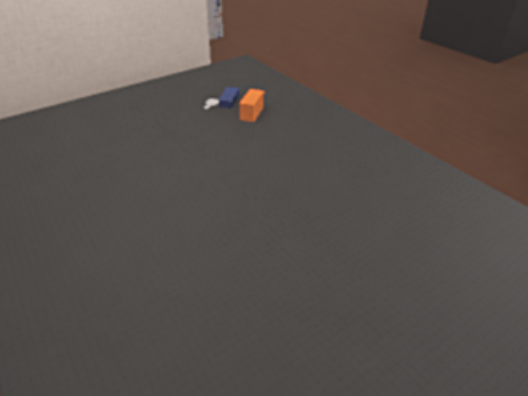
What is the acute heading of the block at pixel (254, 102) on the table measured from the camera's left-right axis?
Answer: 72°
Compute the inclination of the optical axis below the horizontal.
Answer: 40°
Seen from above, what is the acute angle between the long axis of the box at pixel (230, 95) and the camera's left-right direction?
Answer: 79°
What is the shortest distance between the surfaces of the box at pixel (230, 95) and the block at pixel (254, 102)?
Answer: 0.032 metres
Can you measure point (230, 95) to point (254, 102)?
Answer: 0.092 metres
